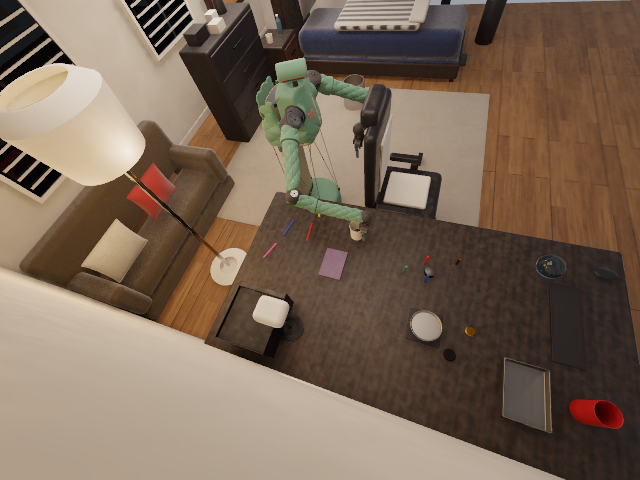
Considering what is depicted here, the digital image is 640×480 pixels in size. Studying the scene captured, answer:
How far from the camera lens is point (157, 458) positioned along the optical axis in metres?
0.148

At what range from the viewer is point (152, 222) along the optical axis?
3011mm

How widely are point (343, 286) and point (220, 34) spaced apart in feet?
10.171

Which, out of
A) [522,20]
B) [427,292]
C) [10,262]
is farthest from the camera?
[522,20]

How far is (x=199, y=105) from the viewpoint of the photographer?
4.260 m

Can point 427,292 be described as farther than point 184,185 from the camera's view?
No

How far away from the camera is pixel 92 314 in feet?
3.071

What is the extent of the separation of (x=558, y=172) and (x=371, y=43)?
2863mm

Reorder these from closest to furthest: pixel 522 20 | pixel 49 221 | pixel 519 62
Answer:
pixel 49 221, pixel 519 62, pixel 522 20

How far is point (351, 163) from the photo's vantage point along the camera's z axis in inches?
136.74

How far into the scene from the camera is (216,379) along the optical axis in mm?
496

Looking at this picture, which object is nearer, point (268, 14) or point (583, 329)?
point (583, 329)

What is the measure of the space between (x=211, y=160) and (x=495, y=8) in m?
4.370

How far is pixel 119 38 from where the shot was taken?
3022 millimetres

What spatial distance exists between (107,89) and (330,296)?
1.678 m

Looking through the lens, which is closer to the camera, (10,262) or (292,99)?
(292,99)

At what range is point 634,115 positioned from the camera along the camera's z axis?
10.488 ft

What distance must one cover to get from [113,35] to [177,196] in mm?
1803

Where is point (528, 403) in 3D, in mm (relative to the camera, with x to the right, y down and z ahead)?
(1108, 869, 1472)

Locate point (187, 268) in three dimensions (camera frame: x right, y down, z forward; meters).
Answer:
(-1.489, 0.320, 3.113)

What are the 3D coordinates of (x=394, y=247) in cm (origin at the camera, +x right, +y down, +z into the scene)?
(54.4, 5.5, 202.1)

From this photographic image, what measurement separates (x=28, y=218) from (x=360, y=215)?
10.225 ft

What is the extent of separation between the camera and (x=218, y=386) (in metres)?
0.432
